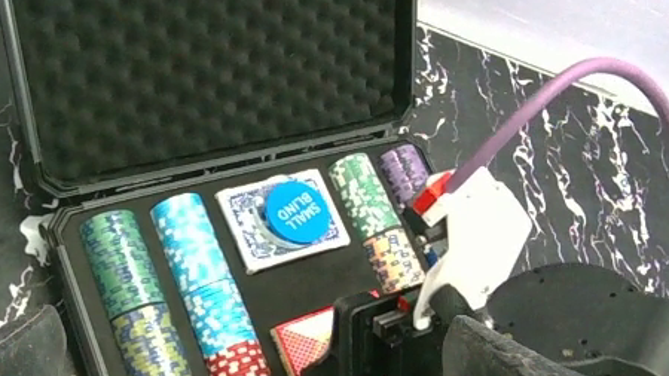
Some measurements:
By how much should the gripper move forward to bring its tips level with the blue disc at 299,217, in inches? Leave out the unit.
9

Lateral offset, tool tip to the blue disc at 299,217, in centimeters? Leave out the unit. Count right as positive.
+3

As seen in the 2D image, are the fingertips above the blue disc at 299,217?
no

